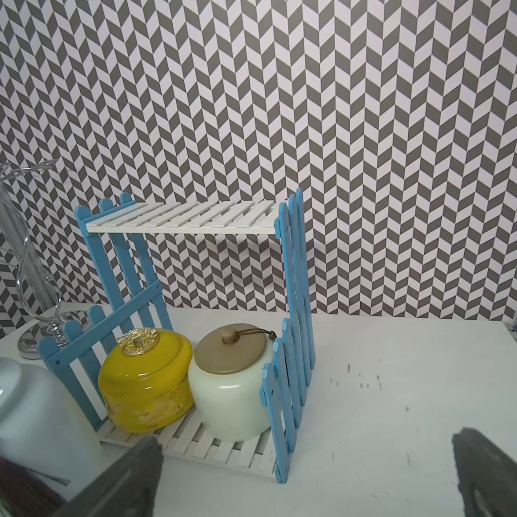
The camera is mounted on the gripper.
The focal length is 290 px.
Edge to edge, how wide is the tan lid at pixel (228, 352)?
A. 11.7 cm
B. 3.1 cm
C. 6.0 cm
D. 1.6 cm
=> C
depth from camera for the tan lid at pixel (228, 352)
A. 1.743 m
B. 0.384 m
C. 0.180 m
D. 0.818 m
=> B
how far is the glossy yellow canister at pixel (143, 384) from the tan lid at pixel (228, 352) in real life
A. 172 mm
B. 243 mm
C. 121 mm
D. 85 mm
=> C
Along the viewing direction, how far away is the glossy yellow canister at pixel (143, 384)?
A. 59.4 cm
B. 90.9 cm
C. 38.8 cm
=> C
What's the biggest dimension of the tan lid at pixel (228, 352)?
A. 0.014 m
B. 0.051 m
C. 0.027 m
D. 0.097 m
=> D
